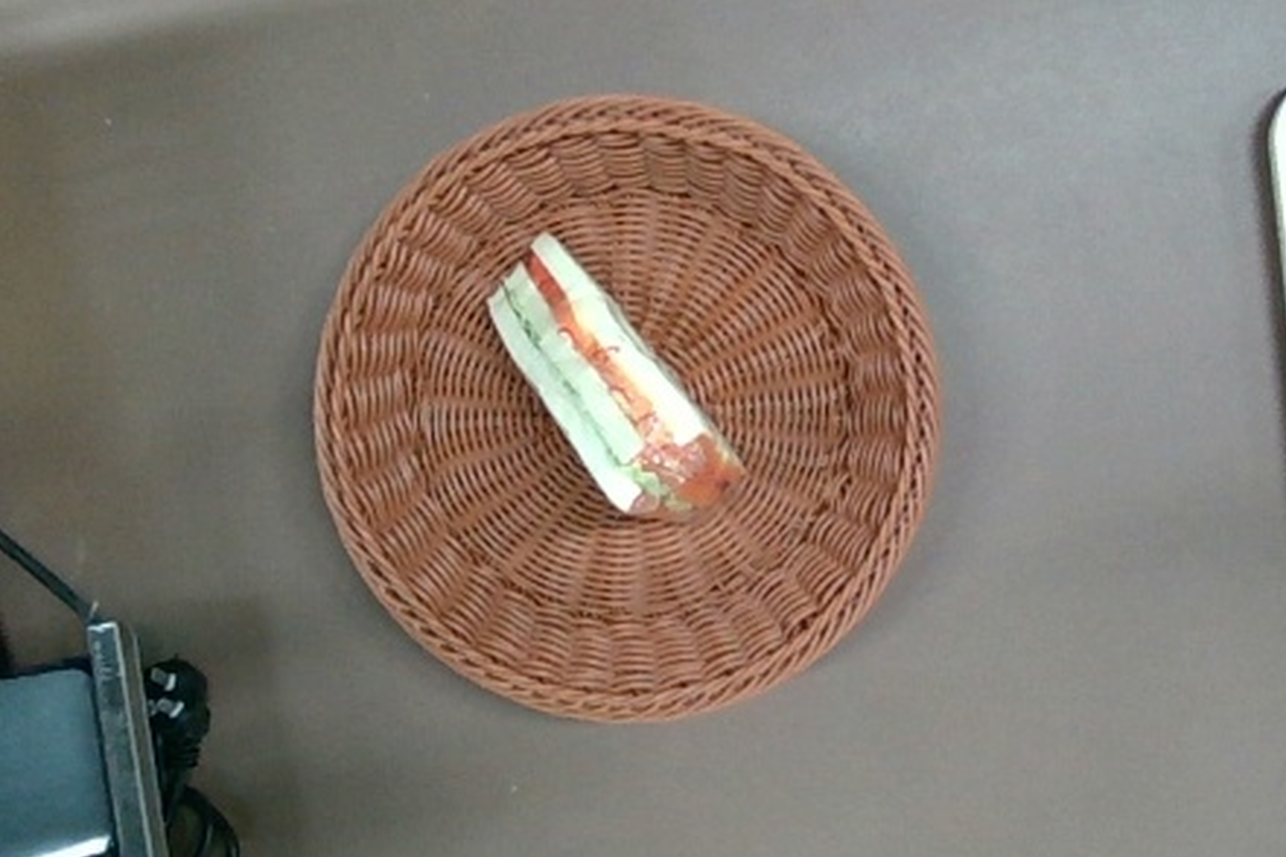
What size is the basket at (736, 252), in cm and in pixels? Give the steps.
Actual size ~ 29.5 cm
Opposite edges: (626, 97), (626, 718)
Apparent size = 718 - 97 = 621 px
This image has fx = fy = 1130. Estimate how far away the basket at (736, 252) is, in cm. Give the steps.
Depth = focal length * actual size / apparent size = 1130 * 29.5 / 621 = 53.7 cm
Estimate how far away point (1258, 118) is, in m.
0.583
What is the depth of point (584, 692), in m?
0.557
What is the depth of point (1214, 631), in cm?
61.3
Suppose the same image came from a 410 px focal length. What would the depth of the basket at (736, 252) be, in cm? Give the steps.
Depth = focal length * actual size / apparent size = 410 * 29.5 / 621 = 19.5 cm
